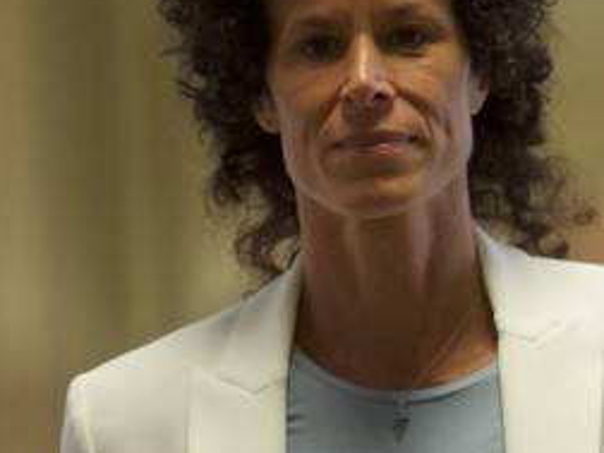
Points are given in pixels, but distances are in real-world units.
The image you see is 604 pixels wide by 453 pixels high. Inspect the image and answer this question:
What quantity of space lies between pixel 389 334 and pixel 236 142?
38 centimetres

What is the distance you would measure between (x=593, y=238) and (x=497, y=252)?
129 cm

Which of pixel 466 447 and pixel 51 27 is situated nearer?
pixel 466 447

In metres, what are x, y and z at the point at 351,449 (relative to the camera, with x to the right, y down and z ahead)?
(0.05, 0.23, 4.06)

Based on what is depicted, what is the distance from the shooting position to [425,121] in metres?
3.94

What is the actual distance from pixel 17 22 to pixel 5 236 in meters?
0.30

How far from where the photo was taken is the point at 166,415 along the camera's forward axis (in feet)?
13.9

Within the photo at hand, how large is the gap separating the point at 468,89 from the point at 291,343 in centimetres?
34

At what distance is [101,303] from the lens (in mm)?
5641

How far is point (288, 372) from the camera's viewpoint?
13.7ft

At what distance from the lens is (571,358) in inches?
158

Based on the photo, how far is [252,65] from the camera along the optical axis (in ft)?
13.7

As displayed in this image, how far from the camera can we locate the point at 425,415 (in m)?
4.06

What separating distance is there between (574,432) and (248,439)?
1.19 ft

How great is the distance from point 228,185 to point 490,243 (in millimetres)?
381

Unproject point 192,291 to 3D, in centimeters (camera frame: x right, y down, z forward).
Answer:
(-15, 9, 564)

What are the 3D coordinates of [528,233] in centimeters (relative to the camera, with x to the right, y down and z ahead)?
(26, 1, 459)

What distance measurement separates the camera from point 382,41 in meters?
3.98

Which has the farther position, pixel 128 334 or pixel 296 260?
pixel 128 334

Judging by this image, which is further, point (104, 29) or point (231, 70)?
point (104, 29)

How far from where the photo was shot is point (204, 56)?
425 centimetres
